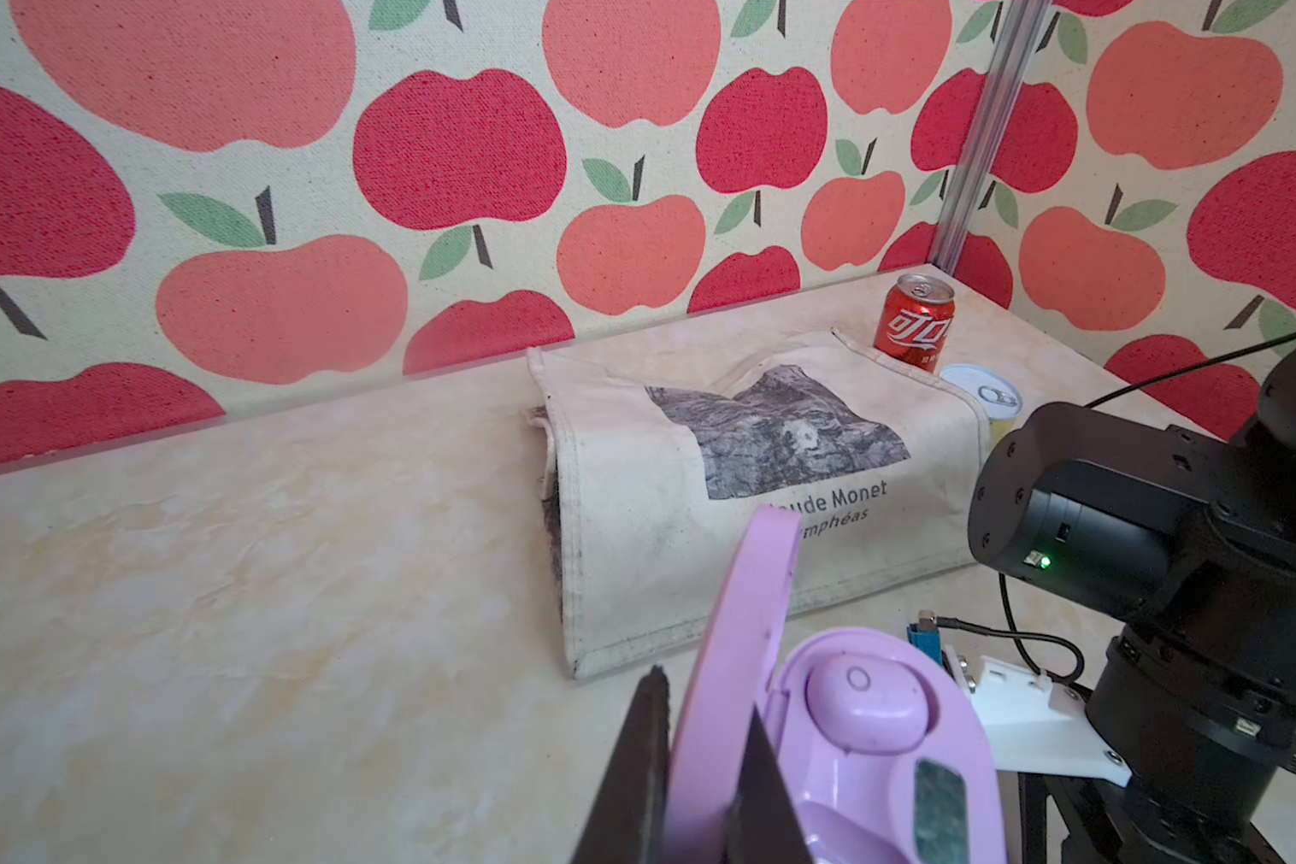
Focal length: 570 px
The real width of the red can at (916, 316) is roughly 6.3 cm.
